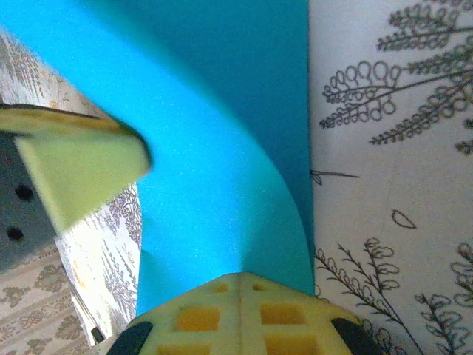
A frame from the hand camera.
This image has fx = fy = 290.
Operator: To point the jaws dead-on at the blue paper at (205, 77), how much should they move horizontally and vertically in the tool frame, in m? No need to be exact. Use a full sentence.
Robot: The sideways and vertical offset from the gripper's axis to the blue paper at (205, 77) is 0.01 metres to the left and 0.06 metres up.
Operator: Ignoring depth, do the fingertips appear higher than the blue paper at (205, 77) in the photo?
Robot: No.
